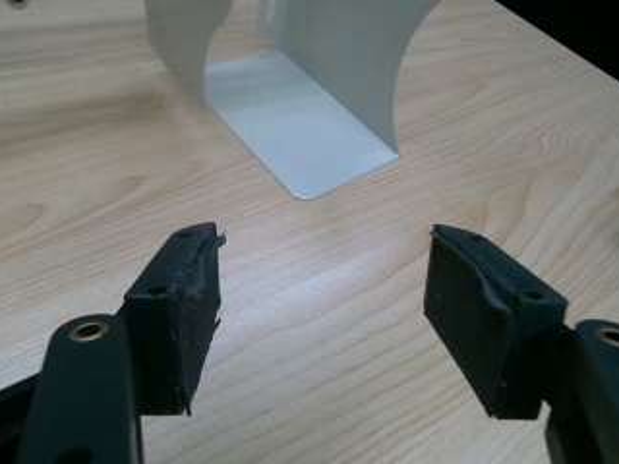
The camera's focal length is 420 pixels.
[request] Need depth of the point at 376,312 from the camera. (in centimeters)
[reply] Looks like 20.5 centimeters.
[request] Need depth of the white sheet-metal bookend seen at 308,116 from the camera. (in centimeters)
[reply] Looks like 28.3 centimeters.
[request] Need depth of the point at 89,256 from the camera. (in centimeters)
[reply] Looks like 18.7 centimeters.
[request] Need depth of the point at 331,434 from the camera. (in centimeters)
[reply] Looks like 16.6 centimeters.
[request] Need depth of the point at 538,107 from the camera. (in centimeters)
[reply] Looks like 36.6 centimeters.
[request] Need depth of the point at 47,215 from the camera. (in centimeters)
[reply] Looks like 19.4 centimeters.
